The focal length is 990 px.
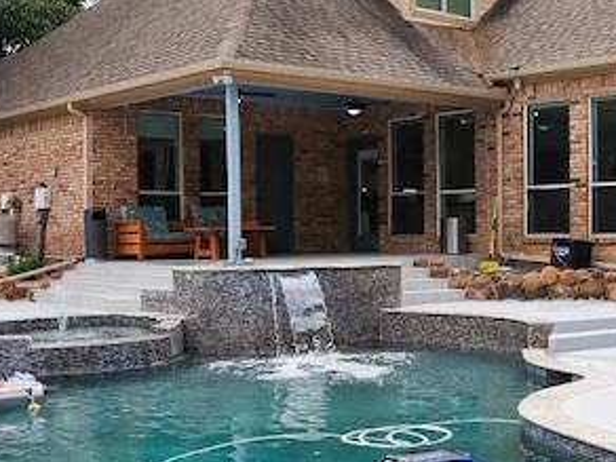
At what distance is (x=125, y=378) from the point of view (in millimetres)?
9236

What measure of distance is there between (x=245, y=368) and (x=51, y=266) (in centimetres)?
561

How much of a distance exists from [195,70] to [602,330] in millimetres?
5731

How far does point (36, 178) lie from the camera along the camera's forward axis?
16200 mm

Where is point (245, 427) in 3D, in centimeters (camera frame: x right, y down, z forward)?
(-44, 140, 699)

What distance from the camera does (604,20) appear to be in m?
14.3

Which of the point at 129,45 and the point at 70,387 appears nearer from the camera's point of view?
the point at 70,387

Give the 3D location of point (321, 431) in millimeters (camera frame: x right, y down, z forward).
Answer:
(94, 1389, 6809)

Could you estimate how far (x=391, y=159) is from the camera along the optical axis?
16.8 meters

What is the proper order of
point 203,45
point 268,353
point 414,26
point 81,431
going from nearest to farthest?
point 81,431, point 268,353, point 203,45, point 414,26

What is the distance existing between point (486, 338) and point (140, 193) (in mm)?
6894

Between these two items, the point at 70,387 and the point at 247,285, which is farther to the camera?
the point at 247,285

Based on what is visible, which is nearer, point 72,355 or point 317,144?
point 72,355

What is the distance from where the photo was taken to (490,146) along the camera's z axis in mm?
15224

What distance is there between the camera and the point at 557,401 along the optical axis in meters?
6.80

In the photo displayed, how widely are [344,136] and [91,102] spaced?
195 inches

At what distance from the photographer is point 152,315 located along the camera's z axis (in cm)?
1122

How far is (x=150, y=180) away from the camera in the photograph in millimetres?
15620

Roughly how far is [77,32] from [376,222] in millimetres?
6759

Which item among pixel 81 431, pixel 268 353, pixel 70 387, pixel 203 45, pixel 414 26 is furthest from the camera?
pixel 414 26

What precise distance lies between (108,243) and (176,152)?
83.3 inches

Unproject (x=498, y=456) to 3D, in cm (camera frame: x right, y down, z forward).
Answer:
(118, 139, 610)

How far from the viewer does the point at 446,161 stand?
629 inches
